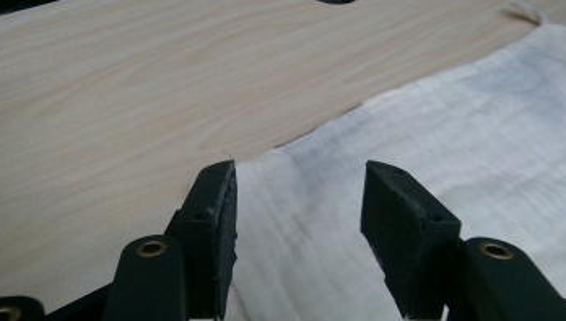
Q1. Is the spot at 505,18 farther from the camera than the spot at 334,175, or is it the other way around?
A1. the spot at 505,18

Q2. Please give distance of the spot at 505,18 from the spot at 51,77.
A2. 32.5 cm

Q3. Which object lies further away from the lens, the spot at 51,77 or the spot at 143,175?
A3. the spot at 51,77

Q4. Could you estimate how far the spot at 529,144 is from the camera?
A4. 20.6 cm

Q5. Range to the spot at 301,70?
A5. 23.2 cm

Q6. What is the depth value of the spot at 298,155?
A6. 19.4 cm

Q7. If I drew a straight line from the spot at 334,175 to the spot at 301,70, how long would it be?
A7. 8.1 cm

Q8. Estimate the true distance between the spot at 143,175 and the spot at 298,155.
A8. 8.2 cm

